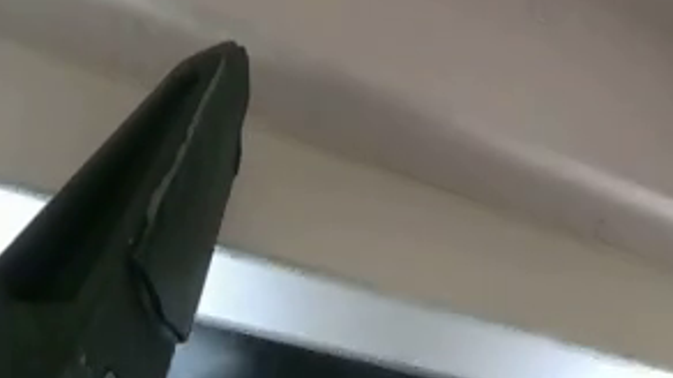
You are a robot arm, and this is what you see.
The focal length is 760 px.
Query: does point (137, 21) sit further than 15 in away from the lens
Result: Nope
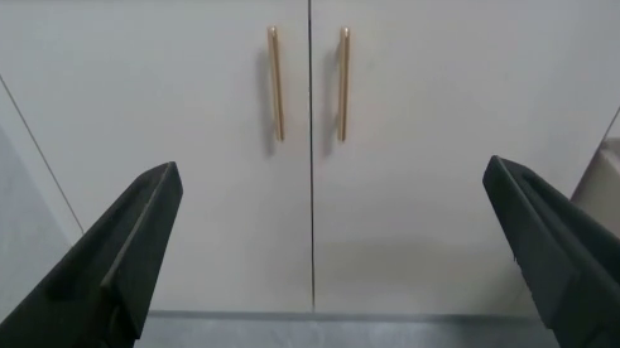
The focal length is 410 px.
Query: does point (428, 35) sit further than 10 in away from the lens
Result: Yep
